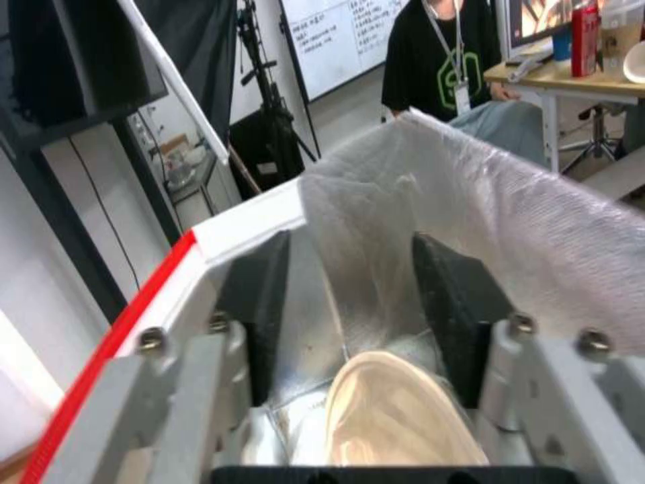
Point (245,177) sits 250.2 cm from the camera.
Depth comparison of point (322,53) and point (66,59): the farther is point (322,53).
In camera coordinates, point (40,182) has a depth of 67.2 cm.
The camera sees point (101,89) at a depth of 83.9 cm.
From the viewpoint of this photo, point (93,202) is 90.5 cm away.
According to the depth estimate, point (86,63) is 80.5 cm from the camera.
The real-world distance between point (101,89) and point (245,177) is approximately 166.5 cm.
